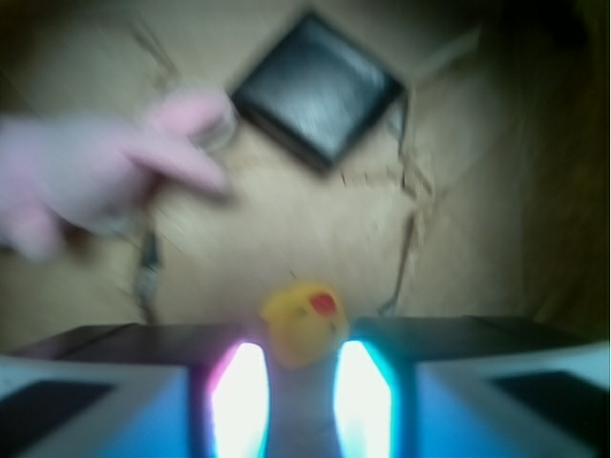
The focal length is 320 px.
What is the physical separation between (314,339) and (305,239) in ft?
0.140

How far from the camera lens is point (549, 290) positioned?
13.1 centimetres

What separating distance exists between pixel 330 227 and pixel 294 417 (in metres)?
0.083

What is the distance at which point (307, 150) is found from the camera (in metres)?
0.112

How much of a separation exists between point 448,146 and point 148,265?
0.448ft

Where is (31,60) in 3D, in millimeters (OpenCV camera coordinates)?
(-110, -74, 121)

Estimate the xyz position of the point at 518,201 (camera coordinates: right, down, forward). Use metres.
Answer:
(0.101, -0.014, 0.133)

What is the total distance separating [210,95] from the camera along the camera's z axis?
12.5 centimetres

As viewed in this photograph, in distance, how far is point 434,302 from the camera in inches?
5.42

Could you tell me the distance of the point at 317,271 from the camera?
0.445 feet

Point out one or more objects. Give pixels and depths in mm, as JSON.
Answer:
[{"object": "pink plush bunny", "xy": [96, 172], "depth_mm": 93}]

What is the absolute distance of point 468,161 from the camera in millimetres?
134

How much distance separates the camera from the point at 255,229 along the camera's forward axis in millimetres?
133

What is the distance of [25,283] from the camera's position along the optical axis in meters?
0.124

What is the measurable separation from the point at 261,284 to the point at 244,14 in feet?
0.372
